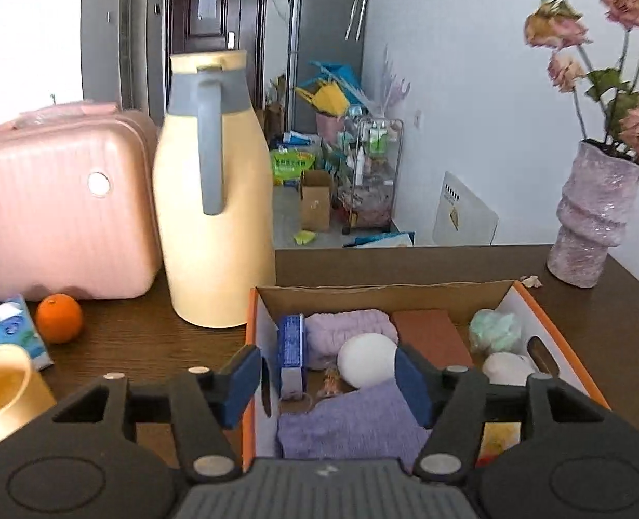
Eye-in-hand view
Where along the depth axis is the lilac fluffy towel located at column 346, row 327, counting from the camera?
approx. 413 mm
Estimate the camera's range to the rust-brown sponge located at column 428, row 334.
approx. 418 mm
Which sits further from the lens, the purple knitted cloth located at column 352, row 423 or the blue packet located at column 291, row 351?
the blue packet
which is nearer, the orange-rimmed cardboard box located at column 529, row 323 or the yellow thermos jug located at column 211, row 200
the yellow thermos jug
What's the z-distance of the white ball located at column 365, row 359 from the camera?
approx. 360 mm
